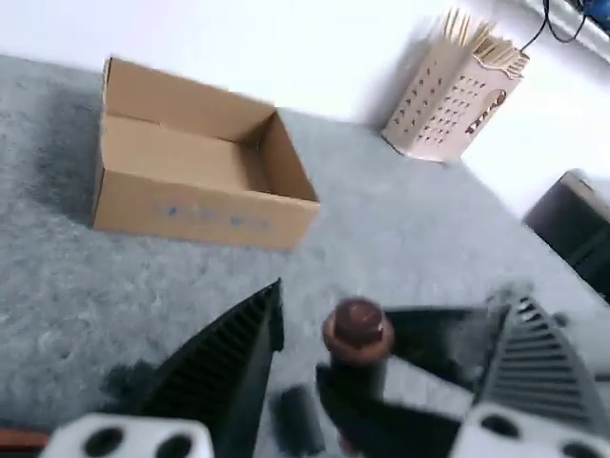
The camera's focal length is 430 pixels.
For this image, determine the depth of point column 593, row 88.
A: 93.2 centimeters
B: 161.5 centimeters
A

How far does point column 306, row 292 lie from the point of view of this shot?
A: 32.3 centimeters
B: 57.8 centimeters
A

Please determine how far apart point column 329, row 52 and point column 140, row 412 are.
A: 116.0 centimeters
B: 249.1 centimeters
C: 54.0 centimeters
D: 535.3 centimeters
C

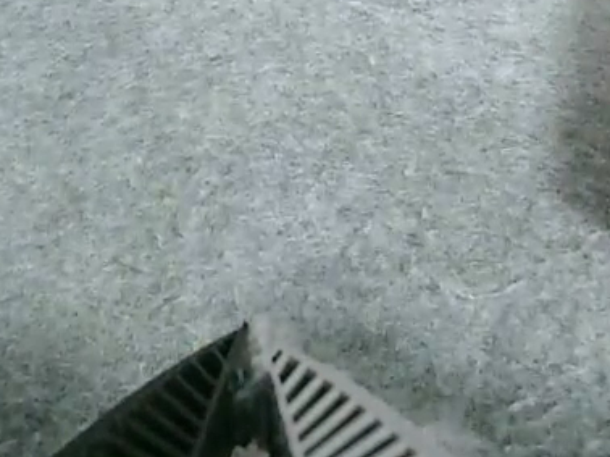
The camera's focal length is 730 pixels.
For this image, determine the depth of point column 528, row 302.
A: 11.3 centimeters
B: 25.8 centimeters
C: 17.1 centimeters
D: 7.5 centimeters
B

How far does point column 488, row 52 lie from the point of view of this shot?
A: 34.6 centimeters
B: 68.0 centimeters
C: 24.7 centimeters
D: 48.5 centimeters
A

Please determine how far apart point column 255, row 188 and point column 168, row 147 are.
A: 2.3 centimeters
B: 4.4 centimeters
B

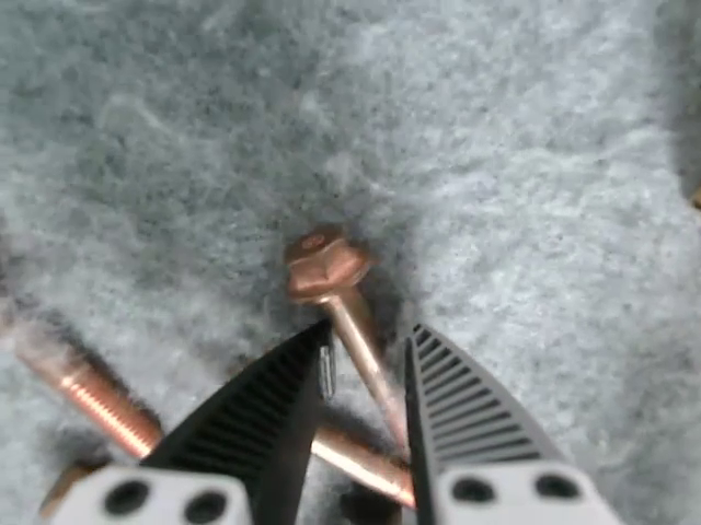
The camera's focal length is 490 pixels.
For this image, determine the depth of point column 501, row 118.
A: 10.7 centimeters
B: 7.4 centimeters
C: 15.4 centimeters
D: 22.4 centimeters
A

How far does point column 337, row 141 lie from the point of view of this shot?
A: 10.7 centimeters
B: 5.3 centimeters
C: 43.4 centimeters
D: 21.5 centimeters
A

Please determine how far apart point column 236, row 100 and point column 501, row 118 are.
A: 5.7 centimeters
B: 3.1 centimeters
C: 0.9 centimeters
D: 1.7 centimeters
A

